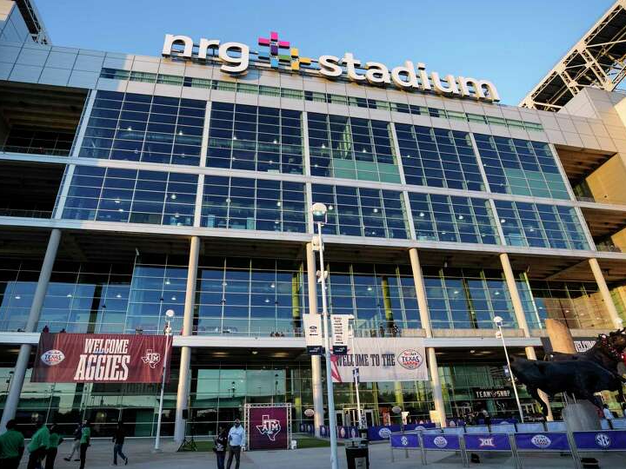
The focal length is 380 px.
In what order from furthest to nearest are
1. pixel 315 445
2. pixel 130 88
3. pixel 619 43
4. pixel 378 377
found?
pixel 619 43, pixel 130 88, pixel 378 377, pixel 315 445

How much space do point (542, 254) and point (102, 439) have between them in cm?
4221

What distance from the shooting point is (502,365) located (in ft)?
132

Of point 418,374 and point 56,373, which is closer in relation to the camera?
point 56,373

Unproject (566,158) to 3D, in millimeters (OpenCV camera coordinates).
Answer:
(31484, -9534, 49566)

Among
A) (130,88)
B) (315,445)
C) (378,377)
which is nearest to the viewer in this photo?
(315,445)

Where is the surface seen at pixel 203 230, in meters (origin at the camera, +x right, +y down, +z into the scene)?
(-9.21, -0.34, 31.15)

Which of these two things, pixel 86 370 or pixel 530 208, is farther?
pixel 530 208

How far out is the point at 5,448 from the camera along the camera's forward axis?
29.6 ft

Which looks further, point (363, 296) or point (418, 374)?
point (363, 296)

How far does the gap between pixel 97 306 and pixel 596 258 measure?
48649 millimetres

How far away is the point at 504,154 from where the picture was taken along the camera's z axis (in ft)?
146

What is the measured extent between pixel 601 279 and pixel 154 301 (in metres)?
42.6

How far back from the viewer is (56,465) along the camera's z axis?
16.4 m

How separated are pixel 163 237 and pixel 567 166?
5032 cm

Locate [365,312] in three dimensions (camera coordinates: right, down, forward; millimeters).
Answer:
(4884, 7386, 36413)

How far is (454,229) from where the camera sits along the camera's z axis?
37811 millimetres

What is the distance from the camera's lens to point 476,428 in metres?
19.7

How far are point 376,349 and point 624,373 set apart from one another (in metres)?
15.8

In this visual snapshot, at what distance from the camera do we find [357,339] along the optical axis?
3087 cm

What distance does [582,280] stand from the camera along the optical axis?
152 ft

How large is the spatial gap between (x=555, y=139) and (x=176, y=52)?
44.7 metres

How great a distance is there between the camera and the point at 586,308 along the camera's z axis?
45309 mm
